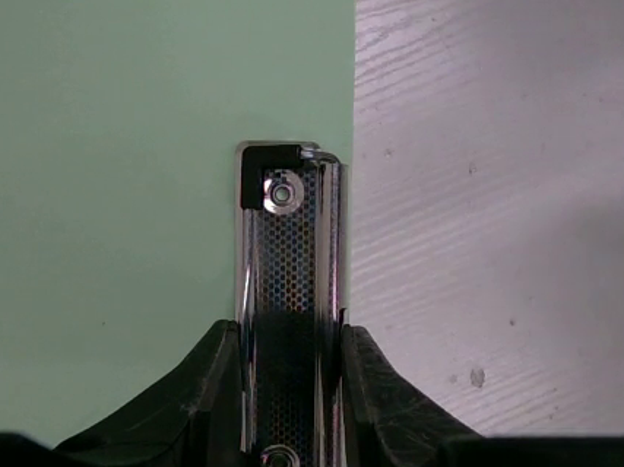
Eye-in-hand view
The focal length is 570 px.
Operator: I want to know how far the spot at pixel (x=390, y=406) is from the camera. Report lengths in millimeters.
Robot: 87 mm, roughly.
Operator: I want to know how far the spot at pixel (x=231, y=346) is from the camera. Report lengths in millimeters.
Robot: 125 mm, roughly.
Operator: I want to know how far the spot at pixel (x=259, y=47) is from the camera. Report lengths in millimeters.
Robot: 159 mm, roughly.
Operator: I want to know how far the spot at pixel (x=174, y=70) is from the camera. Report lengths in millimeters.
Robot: 160 mm, roughly.
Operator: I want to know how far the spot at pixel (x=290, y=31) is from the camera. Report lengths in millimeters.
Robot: 157 mm, roughly.
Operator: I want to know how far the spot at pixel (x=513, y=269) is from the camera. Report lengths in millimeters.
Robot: 232 mm, roughly.
